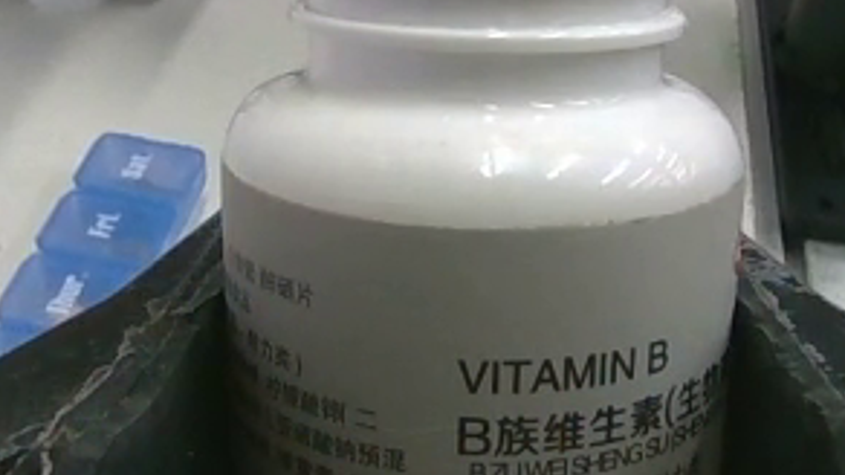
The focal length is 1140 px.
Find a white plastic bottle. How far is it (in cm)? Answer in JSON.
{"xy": [481, 218], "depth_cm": 8.8}
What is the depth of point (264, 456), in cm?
10.1
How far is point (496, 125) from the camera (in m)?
0.092
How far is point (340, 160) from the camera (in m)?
0.092
